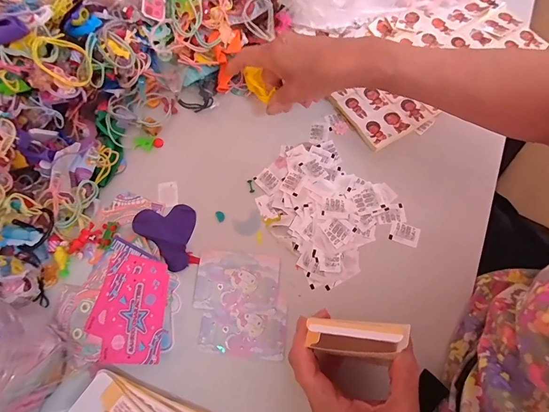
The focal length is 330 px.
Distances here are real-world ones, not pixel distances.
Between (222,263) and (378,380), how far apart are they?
0.192m

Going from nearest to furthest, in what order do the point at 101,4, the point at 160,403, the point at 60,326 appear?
the point at 160,403 → the point at 60,326 → the point at 101,4

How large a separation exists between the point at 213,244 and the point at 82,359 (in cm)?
17.1

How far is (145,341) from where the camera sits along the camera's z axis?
12.71 inches

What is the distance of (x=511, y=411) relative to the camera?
0.701 feet

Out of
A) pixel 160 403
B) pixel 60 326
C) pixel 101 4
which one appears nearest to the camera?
pixel 160 403

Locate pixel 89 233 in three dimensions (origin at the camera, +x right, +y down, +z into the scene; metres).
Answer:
(-0.208, 0.030, 0.369)

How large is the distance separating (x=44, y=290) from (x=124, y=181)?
0.143 meters

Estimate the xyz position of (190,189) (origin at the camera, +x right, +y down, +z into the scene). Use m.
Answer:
(-0.101, -0.019, 0.394)

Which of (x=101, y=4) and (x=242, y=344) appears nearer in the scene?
(x=242, y=344)

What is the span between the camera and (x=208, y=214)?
0.384 meters

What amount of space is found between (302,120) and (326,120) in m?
0.031

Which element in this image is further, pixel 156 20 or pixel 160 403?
pixel 156 20

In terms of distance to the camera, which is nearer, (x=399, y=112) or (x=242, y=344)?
(x=242, y=344)

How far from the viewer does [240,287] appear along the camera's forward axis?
353mm

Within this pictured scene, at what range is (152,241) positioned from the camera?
0.369 meters

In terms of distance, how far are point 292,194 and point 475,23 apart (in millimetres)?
358

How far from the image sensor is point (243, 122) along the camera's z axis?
16.81 inches

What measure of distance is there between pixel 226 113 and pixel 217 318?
0.254 metres

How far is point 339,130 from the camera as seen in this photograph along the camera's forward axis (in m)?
0.414

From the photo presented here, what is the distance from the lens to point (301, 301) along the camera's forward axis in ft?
1.150

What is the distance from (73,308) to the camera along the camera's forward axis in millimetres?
347

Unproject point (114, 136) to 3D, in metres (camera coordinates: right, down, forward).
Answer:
(-0.197, -0.086, 0.407)
